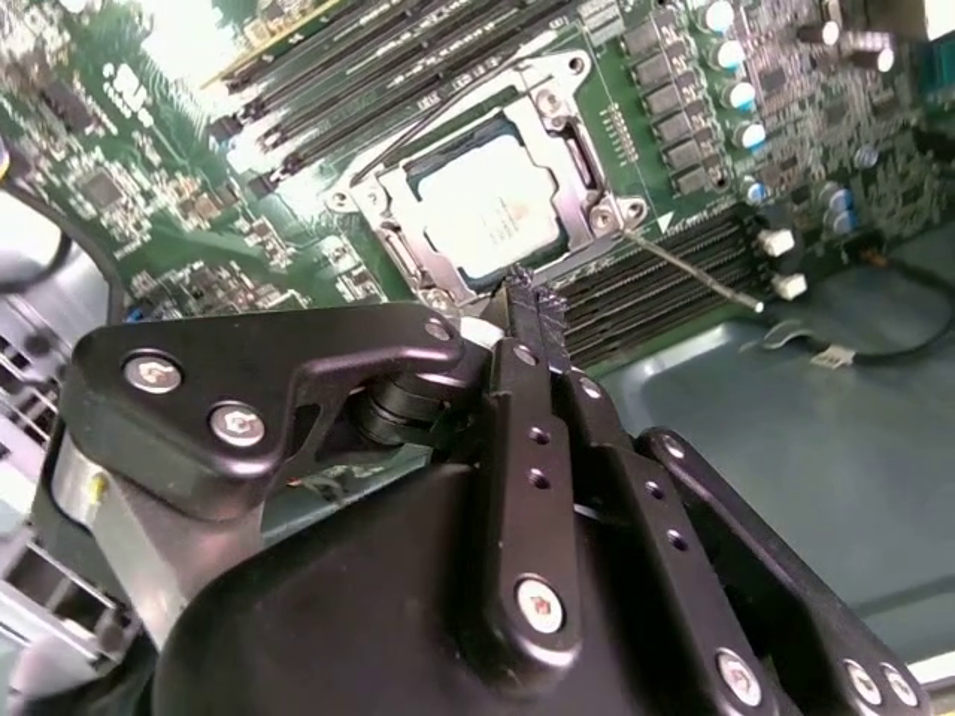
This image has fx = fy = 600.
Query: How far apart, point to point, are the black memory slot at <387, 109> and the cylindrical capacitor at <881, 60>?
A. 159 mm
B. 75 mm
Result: A
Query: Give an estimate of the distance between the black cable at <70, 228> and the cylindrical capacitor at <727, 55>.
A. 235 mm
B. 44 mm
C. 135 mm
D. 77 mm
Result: A
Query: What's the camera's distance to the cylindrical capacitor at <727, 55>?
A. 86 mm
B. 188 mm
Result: B
